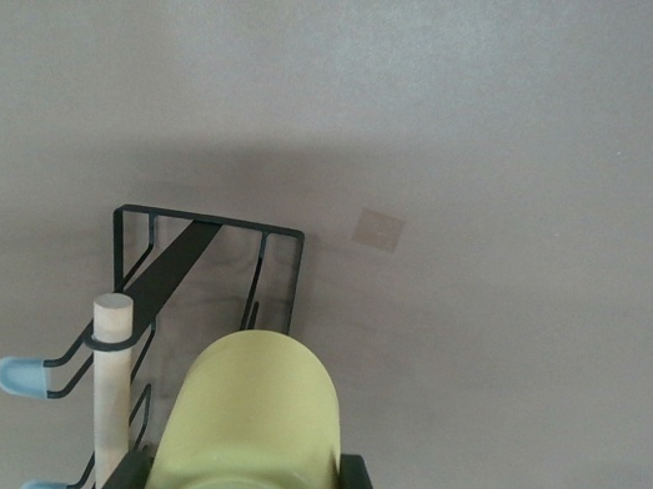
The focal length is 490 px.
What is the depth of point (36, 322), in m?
0.381
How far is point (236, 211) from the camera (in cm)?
33.0
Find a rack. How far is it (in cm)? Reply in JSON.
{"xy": [174, 263], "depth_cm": 24.5}
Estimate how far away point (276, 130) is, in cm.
30.6
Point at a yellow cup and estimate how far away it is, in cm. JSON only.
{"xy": [246, 468], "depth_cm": 12.9}
